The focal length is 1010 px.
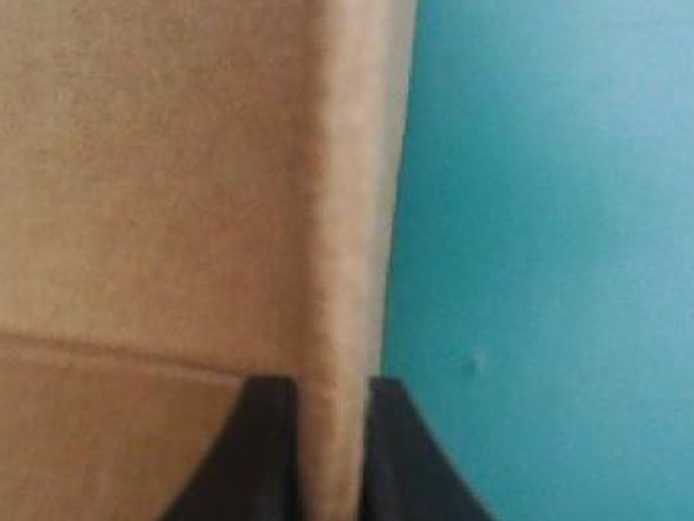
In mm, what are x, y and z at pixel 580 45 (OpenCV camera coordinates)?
(45, -41, 193)

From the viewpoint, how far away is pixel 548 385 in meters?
0.208

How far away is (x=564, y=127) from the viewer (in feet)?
0.644

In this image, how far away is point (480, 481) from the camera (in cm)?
21.4

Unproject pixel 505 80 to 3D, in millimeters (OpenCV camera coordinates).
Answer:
(31, -35, 195)

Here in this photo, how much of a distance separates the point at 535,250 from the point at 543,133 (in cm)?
2.3

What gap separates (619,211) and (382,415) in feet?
0.347

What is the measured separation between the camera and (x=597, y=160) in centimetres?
19.7

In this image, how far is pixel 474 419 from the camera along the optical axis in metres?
0.211

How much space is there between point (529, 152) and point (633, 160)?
2.0cm

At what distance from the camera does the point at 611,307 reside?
0.203m

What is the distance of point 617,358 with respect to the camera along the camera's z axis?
0.674ft

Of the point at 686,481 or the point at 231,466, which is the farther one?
the point at 686,481

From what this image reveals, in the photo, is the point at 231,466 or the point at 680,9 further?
the point at 680,9

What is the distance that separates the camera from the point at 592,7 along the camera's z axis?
19.1cm

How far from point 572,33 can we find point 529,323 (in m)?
0.058

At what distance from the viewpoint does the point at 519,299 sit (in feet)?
0.672

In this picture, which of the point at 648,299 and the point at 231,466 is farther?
the point at 648,299

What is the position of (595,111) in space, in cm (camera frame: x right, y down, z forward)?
(4.8, -2.9, 19.5)
